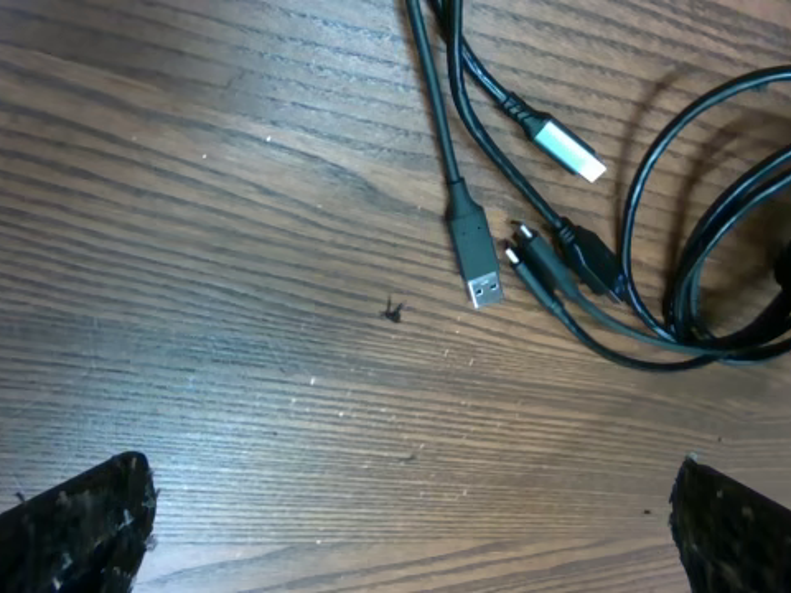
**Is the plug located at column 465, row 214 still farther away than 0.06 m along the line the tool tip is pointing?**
Yes

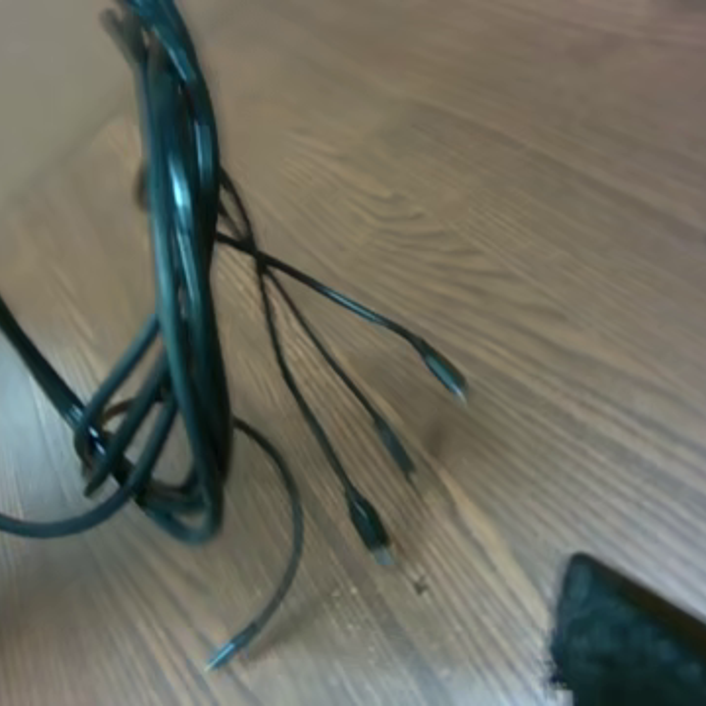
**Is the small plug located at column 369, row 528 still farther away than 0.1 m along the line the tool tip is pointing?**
Yes

